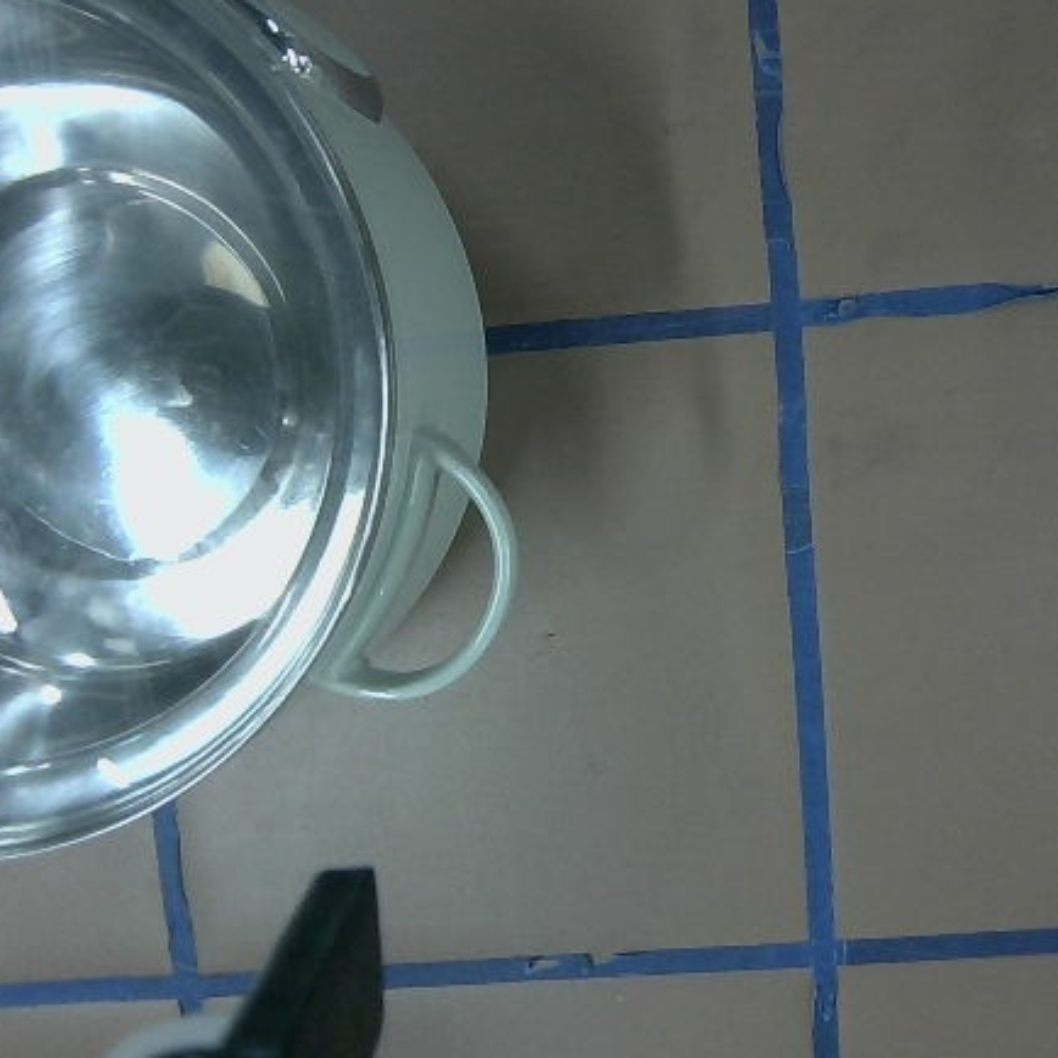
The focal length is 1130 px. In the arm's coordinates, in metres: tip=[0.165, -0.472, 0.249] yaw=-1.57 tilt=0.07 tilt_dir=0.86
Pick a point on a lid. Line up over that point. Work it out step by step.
Lid: at (86, 159)
Spot straight below the gripper: (703, 607)
Gap right in the picture ≈ -0.186 m
Gap up in the picture ≈ 0.150 m
Picture right, in the arm's axes = (cos(yaw), sin(yaw)) = (cos(-1.57), sin(-1.57)) = (0.001, -1.000)
Picture up, in the arm's axes = (-sin(yaw), cos(yaw)) = (1.000, 0.001)
Move = gap right × picture right + gap up × picture up = -0.186 × (0.001, -1.000) + 0.150 × (1.000, 0.001) = (0.150, 0.186) m
Target = tip + move = (0.165, -0.472) + (0.150, 0.186) = (0.315, -0.286) m
Distance to move = √(0.150² + 0.186²) = 0.239 m
Lined up already (within 0.02 m)? 0.239 ≥ 0.02, so no
